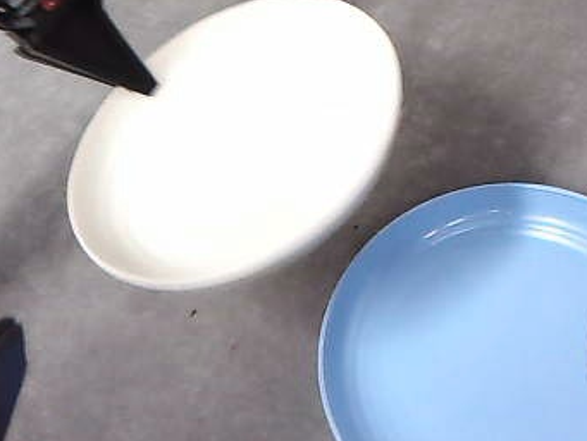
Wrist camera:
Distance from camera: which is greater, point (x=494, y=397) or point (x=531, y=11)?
Of point (x=494, y=397) and point (x=531, y=11), the more remote from the camera is point (x=531, y=11).
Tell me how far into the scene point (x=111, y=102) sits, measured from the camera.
The camera's distance to point (x=111, y=102) comes out to 18.5 inches.
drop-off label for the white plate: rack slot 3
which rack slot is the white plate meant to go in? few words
Rack slot 3
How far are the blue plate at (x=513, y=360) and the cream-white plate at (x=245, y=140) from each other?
A string stretched from the blue plate at (x=513, y=360) to the cream-white plate at (x=245, y=140) would measure 7.5 inches.
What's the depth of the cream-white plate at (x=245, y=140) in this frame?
The camera is separated from the cream-white plate at (x=245, y=140) by 17.3 inches.
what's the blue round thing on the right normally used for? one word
Eating
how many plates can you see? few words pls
Two plates
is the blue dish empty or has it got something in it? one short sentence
The part of it in view is empty.
